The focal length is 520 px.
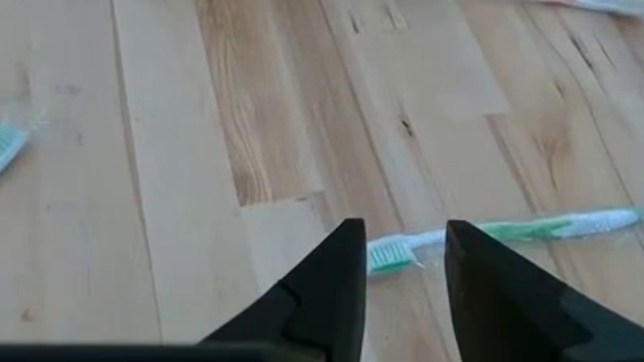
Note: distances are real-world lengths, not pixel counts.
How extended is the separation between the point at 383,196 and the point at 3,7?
0.739ft

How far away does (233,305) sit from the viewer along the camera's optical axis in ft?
0.775

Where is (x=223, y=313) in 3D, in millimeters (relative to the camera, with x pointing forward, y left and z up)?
(234, 42, -58)

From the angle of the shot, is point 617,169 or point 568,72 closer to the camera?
point 617,169

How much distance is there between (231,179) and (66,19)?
12.9 cm

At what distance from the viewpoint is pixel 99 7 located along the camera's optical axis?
0.953 ft

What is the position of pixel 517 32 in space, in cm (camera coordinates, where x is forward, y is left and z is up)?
(34.5, -13.6, 10.3)

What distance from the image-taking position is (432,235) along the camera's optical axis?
0.264 metres

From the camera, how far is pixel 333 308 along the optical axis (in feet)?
0.225

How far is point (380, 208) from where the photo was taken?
0.269m

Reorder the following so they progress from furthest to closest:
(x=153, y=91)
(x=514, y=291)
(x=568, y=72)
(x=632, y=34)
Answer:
(x=632, y=34), (x=568, y=72), (x=153, y=91), (x=514, y=291)

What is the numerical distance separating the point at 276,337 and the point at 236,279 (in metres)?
0.184

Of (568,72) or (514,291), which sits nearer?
(514,291)

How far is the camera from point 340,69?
303mm

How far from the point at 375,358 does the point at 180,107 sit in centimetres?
15.8

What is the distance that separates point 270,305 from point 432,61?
0.276 meters

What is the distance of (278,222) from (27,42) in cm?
16.1

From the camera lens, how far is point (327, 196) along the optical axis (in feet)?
0.876

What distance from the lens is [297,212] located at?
0.260m

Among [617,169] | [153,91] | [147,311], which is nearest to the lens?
[147,311]

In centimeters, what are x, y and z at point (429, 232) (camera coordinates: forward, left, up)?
(26.8, -5.6, -2.6)

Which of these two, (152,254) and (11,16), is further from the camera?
(11,16)

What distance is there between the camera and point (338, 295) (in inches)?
2.84
